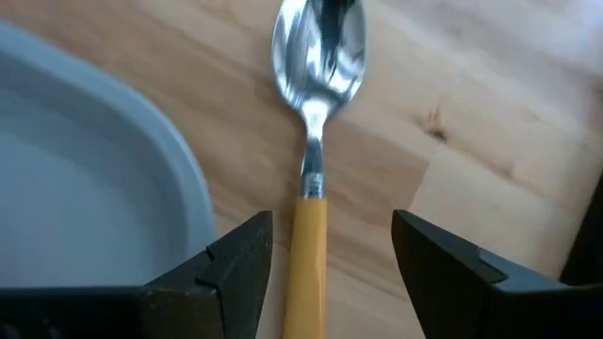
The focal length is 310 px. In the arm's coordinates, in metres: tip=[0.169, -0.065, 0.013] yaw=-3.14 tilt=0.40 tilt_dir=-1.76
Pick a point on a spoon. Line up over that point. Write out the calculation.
Spoon: pixel (318, 38)
Where the gripper would land: (328, 214)
Offset right in the picture ~ -0.004 m
Offset up in the picture ~ 0.077 m
Picture right, in the arm's axes = (cos(yaw), sin(yaw)) = (cos(-3.14), sin(-3.14)) = (-1.000, -0.002)
Picture up, in the arm's axes = (-sin(yaw), cos(yaw)) = (0.002, -1.000)
Move = offset right * picture right + offset up * picture up = -0.004 * (-1.000, -0.002) + 0.077 * (0.002, -1.000) = (0.004, -0.077) m
Goal = tip + move = (0.169, -0.065) + (0.004, -0.077) = (0.173, -0.142) m
Distance to move = sqrt(0.004**2 + (-0.077)**2) = 0.077 m
Lined up before moving (within 0.02 m)? 0.077 >= 0.02, so no
